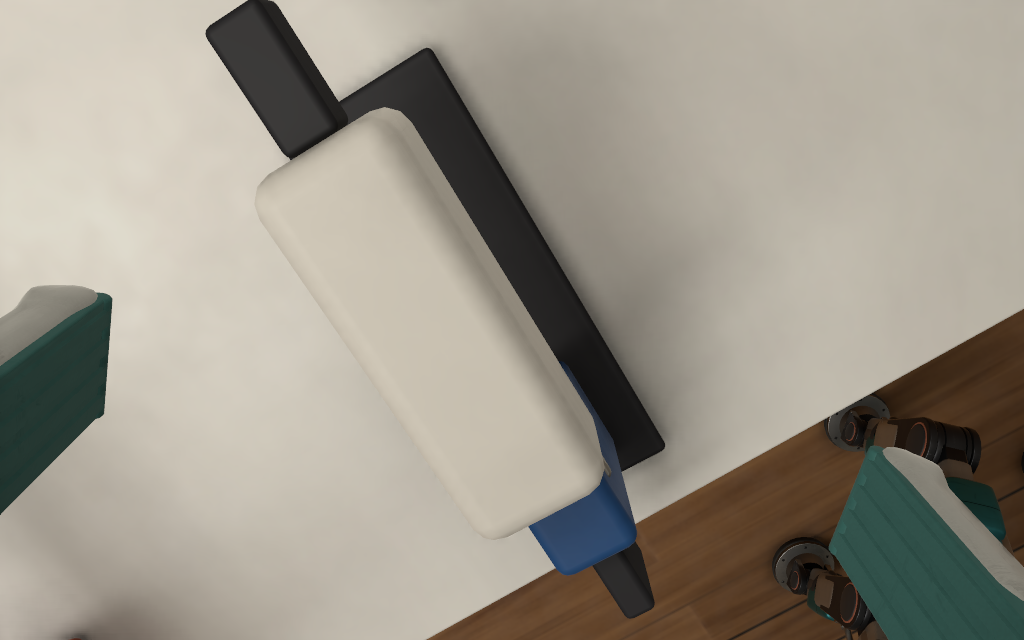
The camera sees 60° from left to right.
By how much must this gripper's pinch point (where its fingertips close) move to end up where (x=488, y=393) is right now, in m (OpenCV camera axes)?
(-0.004, 0.003, 0.113)

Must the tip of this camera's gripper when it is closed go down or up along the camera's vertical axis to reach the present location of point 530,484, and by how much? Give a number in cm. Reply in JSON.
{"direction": "down", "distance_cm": 3.4}

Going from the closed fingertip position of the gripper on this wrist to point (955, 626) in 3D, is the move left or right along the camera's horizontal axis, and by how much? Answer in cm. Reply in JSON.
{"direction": "right", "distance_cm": 7.2}

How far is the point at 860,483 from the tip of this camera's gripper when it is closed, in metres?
0.072

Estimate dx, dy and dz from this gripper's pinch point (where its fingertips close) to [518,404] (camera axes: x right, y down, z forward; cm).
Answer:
(0.6, 0.7, 11.5)

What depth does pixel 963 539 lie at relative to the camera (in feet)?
0.473

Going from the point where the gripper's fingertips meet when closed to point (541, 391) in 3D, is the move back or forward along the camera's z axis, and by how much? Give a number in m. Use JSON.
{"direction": "forward", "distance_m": 0.115}

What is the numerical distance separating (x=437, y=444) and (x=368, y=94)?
15.9 cm

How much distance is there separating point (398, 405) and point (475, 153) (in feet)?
0.442

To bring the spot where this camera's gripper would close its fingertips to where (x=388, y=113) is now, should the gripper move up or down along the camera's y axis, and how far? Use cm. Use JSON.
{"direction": "up", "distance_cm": 8.6}

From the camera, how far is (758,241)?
398 millimetres

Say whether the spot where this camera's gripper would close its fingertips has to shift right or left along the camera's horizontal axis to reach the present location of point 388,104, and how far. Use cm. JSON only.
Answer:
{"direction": "left", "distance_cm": 4.8}

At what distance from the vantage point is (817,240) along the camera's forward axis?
39.8 cm

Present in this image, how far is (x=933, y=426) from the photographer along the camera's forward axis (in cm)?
106.7

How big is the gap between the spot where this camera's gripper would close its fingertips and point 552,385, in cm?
12.0

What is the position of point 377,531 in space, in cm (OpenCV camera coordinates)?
(-6.7, 10.5, 44.3)

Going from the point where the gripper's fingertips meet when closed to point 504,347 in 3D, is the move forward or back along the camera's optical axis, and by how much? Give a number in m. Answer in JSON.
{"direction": "forward", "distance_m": 0.109}

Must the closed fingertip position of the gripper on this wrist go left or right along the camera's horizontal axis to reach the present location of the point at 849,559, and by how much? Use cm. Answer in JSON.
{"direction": "right", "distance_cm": 6.9}

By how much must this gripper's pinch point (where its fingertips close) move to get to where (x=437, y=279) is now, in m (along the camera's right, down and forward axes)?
(-0.019, -0.033, 0.102)

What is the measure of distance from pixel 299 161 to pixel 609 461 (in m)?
0.182
